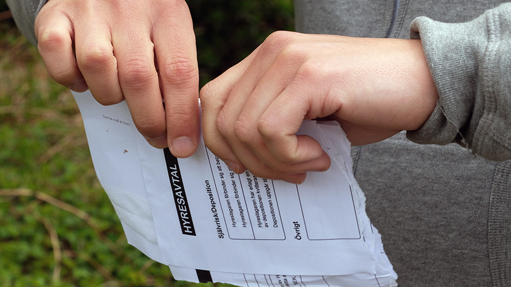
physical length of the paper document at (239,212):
19.5 centimeters
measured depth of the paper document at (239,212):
47.6 centimeters
